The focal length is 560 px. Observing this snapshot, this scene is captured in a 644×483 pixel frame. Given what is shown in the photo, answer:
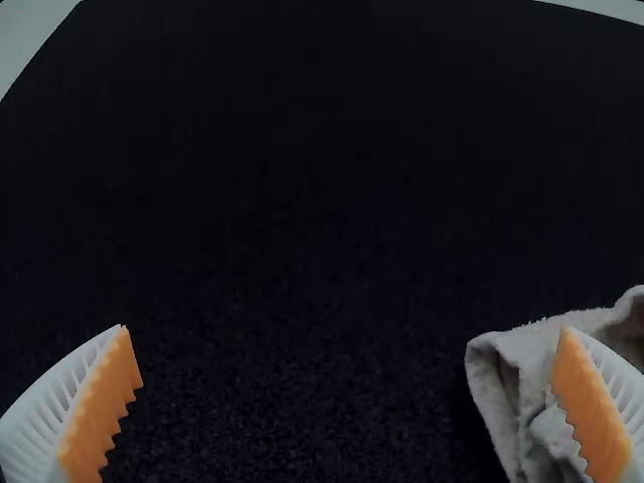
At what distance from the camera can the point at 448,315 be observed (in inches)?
8.90

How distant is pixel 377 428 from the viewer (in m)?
0.19

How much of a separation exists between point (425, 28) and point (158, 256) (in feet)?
1.16

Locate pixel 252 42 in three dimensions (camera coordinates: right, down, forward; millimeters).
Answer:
(-80, -169, 415)

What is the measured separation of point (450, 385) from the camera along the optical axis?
20.1 cm

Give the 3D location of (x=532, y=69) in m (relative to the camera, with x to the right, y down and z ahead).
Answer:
(0.158, -0.158, 0.435)

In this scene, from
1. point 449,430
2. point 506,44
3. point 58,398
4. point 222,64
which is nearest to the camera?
point 58,398

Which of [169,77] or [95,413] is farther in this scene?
[169,77]

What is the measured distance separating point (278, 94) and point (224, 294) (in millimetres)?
176

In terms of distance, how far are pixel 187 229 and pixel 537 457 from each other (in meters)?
0.18

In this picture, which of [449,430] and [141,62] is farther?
[141,62]

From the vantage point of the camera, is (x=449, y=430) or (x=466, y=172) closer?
(x=449, y=430)

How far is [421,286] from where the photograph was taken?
237 mm

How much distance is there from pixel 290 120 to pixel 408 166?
0.260 ft

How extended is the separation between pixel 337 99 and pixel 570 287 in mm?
193

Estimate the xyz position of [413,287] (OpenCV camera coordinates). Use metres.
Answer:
(0.026, 0.015, 0.235)

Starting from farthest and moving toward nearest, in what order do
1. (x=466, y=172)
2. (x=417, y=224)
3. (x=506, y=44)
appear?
1. (x=506, y=44)
2. (x=466, y=172)
3. (x=417, y=224)

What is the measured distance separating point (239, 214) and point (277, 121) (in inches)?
3.53

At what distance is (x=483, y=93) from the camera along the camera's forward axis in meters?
0.38

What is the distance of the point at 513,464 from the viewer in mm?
172

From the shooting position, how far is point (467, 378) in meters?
0.20

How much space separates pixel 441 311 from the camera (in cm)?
22.7

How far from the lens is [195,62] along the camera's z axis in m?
0.38
